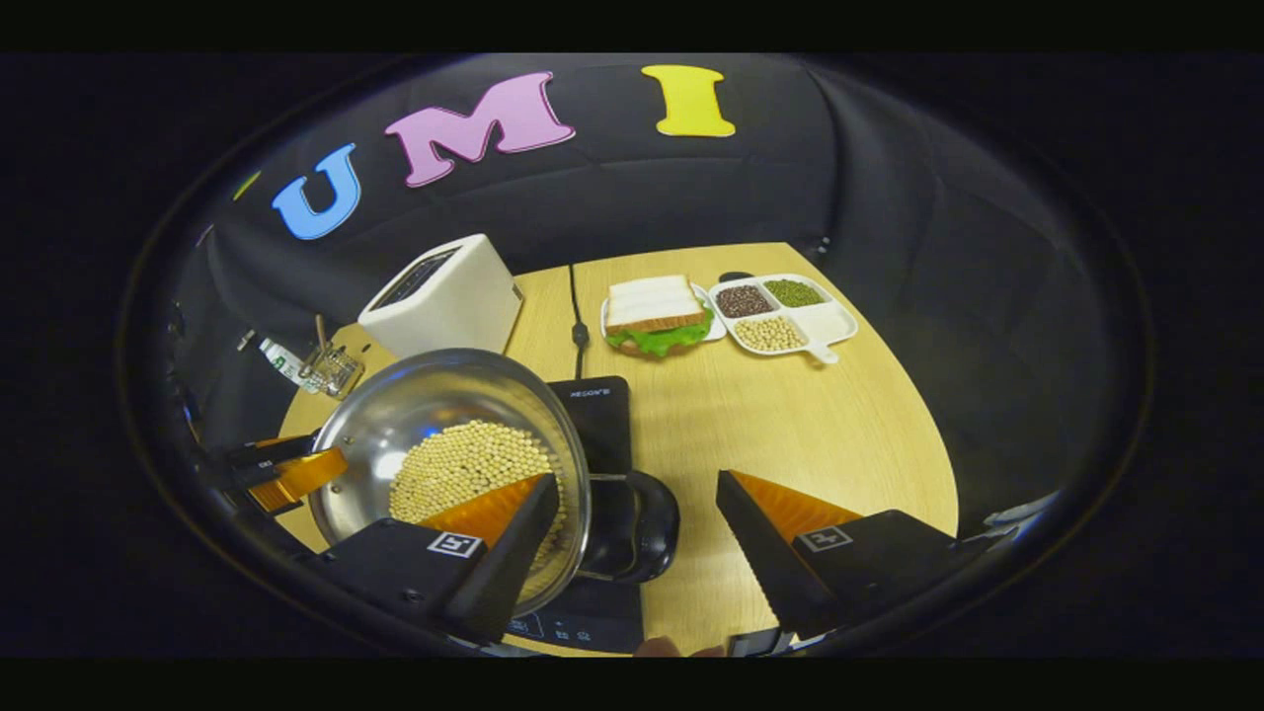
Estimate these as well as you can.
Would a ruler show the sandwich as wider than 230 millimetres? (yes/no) no
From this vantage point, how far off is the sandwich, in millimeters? 286 millimetres
